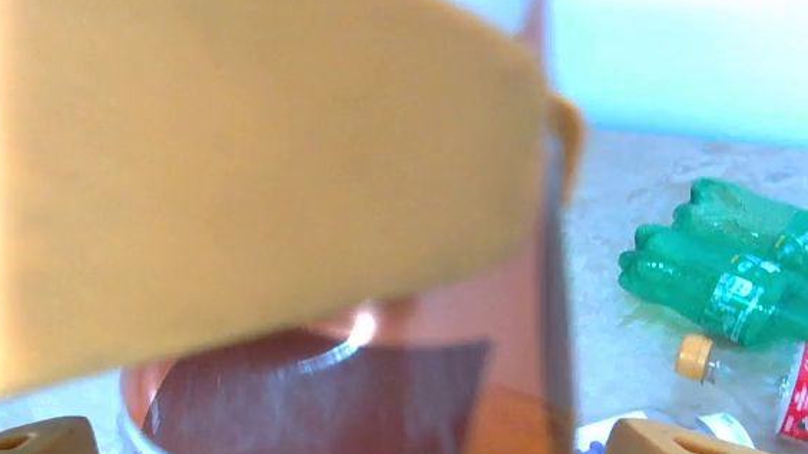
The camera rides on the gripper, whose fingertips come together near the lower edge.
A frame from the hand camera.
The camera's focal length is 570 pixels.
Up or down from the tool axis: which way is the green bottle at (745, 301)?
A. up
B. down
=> B. down
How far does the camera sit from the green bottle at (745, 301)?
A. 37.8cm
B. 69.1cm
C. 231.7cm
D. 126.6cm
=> A. 37.8cm
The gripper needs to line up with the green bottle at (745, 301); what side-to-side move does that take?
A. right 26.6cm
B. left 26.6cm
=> A. right 26.6cm
